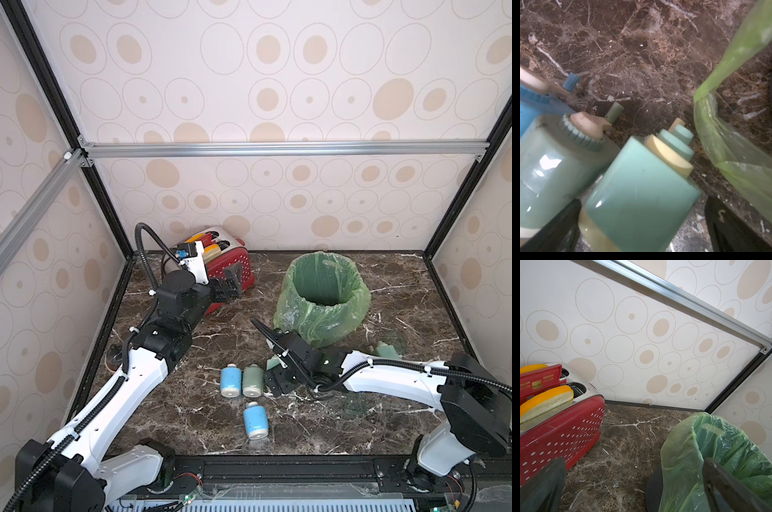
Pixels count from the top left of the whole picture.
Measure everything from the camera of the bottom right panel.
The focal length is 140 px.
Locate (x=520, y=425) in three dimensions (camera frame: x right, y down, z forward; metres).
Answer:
(-0.185, 0.054, 0.189)

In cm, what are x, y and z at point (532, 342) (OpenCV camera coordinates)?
(-33.6, -12.1, 38.2)

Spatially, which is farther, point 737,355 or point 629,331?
point 737,355

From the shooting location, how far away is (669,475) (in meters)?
0.275

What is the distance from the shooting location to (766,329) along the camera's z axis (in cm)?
65.1

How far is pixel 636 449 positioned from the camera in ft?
1.577

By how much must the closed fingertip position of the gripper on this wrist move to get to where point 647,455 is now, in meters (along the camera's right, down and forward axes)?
(0.011, 0.170, 0.388)

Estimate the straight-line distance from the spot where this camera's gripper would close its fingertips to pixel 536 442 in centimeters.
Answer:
18.6

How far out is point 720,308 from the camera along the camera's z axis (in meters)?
0.516

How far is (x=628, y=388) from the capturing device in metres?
0.623

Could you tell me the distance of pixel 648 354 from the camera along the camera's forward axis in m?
0.549

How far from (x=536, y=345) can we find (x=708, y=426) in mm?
523

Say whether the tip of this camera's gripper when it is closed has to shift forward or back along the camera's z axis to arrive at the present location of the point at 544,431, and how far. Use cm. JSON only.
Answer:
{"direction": "forward", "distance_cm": 11.0}

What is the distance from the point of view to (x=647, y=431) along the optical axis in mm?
561

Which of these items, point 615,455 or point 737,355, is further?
point 737,355

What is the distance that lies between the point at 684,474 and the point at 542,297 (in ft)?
1.600

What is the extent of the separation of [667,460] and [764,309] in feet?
2.105

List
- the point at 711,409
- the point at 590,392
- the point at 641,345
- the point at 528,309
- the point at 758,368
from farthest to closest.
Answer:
the point at 711,409 → the point at 758,368 → the point at 641,345 → the point at 528,309 → the point at 590,392

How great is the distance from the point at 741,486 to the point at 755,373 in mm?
849

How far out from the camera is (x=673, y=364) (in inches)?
24.41

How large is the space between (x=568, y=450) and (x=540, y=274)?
382 mm

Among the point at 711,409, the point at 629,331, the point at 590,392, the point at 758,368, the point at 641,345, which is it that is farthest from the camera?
the point at 711,409

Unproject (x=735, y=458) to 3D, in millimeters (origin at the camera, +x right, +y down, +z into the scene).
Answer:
(210, 161, 357)

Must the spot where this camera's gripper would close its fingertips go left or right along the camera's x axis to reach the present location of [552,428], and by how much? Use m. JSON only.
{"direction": "left", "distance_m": 0.142}

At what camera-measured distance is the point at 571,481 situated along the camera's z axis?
329 millimetres

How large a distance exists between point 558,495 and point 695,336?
0.590 metres

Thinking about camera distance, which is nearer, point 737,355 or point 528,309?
point 528,309
